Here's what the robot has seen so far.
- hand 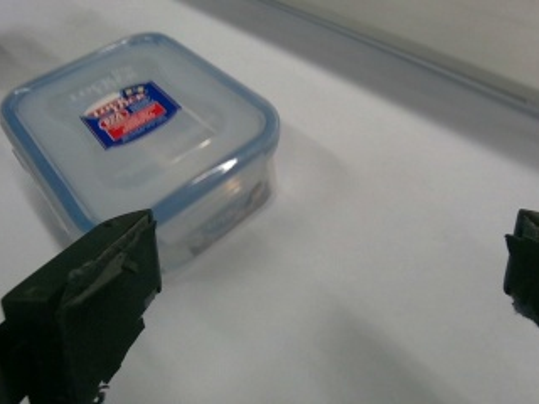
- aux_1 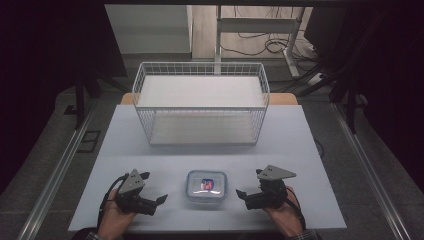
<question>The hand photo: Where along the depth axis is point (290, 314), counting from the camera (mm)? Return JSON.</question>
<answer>{"result_mm": 159}</answer>
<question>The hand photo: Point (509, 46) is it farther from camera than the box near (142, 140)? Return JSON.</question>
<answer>{"result": true}</answer>
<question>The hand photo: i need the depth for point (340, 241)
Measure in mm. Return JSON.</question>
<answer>{"result_mm": 176}</answer>
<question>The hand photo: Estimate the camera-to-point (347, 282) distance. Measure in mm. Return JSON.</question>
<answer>{"result_mm": 164}</answer>
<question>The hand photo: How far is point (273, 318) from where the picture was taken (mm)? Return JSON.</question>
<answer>{"result_mm": 159}</answer>
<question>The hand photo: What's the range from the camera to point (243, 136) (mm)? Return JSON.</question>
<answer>{"result_mm": 153}</answer>
